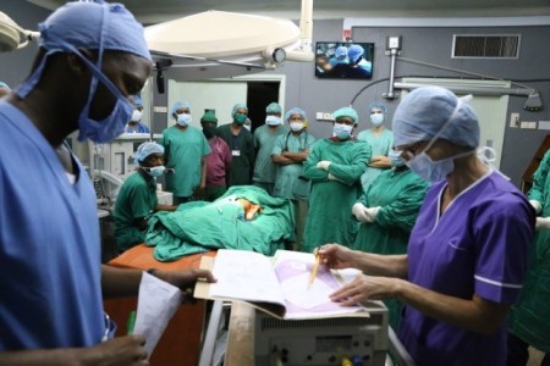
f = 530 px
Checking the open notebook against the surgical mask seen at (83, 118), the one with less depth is the surgical mask.
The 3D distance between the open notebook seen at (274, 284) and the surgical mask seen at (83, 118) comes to 2 feet.
